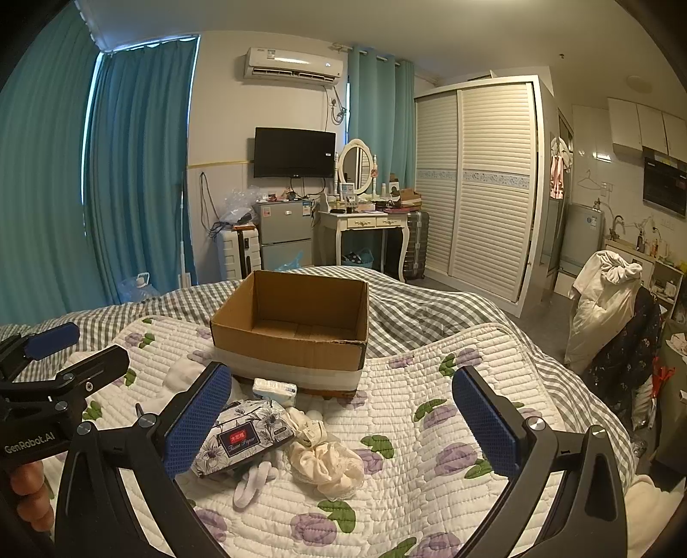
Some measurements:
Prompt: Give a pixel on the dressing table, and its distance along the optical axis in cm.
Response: (365, 223), 215 centimetres

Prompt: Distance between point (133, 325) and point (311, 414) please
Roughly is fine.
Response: 42 centimetres

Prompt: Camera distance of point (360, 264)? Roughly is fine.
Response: 229 centimetres

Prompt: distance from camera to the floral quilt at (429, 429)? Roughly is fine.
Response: 28 centimetres

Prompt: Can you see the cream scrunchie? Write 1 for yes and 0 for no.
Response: 1

